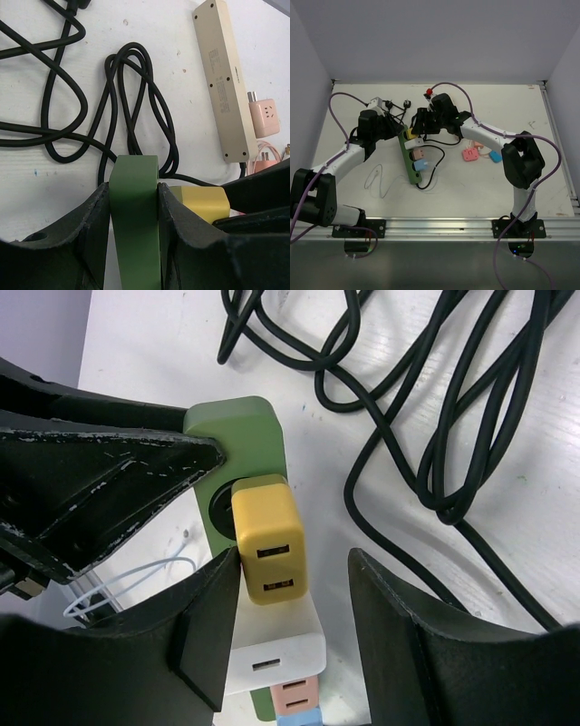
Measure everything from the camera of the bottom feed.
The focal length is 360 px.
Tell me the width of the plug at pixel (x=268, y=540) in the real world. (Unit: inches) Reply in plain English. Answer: I'd put it at 1.0 in.
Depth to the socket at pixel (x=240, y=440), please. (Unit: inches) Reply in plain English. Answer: 6.3 in, roughly.
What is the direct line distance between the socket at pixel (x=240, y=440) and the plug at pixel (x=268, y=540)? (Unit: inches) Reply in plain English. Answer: About 2.1 in apart.
